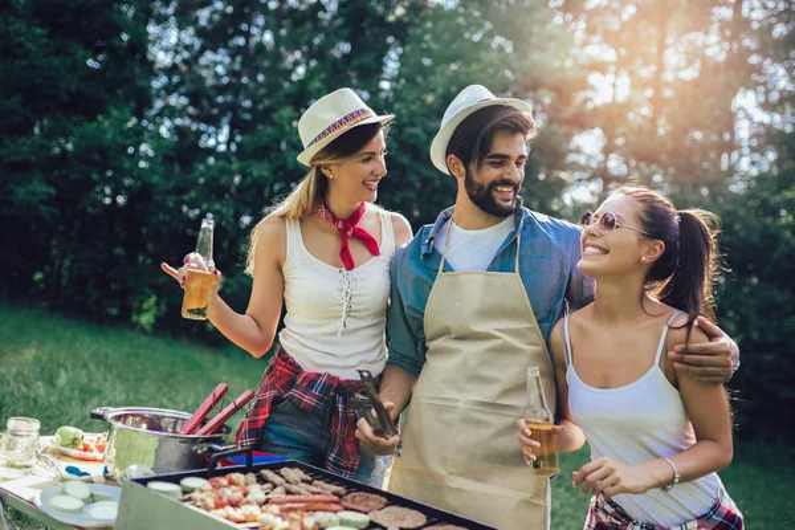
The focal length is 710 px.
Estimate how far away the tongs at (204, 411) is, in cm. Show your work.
Edges: (225, 383), (184, 434)
Actual size ≈ 23.8 cm
Apparent size = √((225 − 184)² + (434 − 383)²) = 65 px
Depth = focal length × actual size / apparent size = 710 × 23.8 / 65 = 260.0 cm
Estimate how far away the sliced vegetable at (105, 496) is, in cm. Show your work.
Edges: (92, 499), (116, 497)
Actual size ≈ 7.9 cm
Apparent size = √((116 − 92)² + (499 − 497)²) = 24 px
Depth = focal length × actual size / apparent size = 710 × 7.9 / 24 = 233.7 cm
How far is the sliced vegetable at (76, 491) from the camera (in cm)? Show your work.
Edges: (62, 484), (91, 493)
Actual size ≈ 9.6 cm
Apparent size = √((91 − 62)² + (493 − 484)²) = 30 px
Depth = focal length × actual size / apparent size = 710 × 9.6 / 30 = 227.2 cm
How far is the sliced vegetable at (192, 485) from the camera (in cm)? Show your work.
Edges: (181, 488), (208, 480)
Actual size ≈ 8.1 cm
Apparent size = √((208 − 181)² + (488 − 480)²) = 28 px
Depth = focal length × actual size / apparent size = 710 × 8.1 / 28 = 205.4 cm
